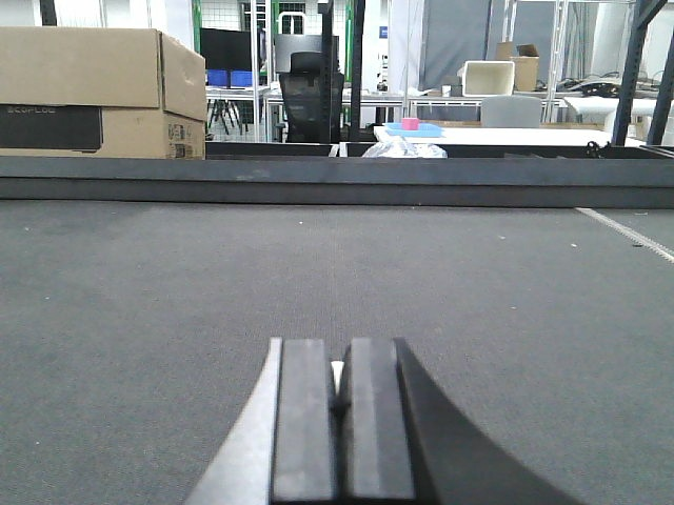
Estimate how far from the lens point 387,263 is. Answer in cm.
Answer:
About 66 cm.
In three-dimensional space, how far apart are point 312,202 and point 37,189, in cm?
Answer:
My estimate is 48 cm.
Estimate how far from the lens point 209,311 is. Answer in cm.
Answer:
Estimated at 52 cm.
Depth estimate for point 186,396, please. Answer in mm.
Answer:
Close to 389 mm.
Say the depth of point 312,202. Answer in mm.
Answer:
931 mm from the camera.
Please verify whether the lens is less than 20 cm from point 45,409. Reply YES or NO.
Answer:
NO
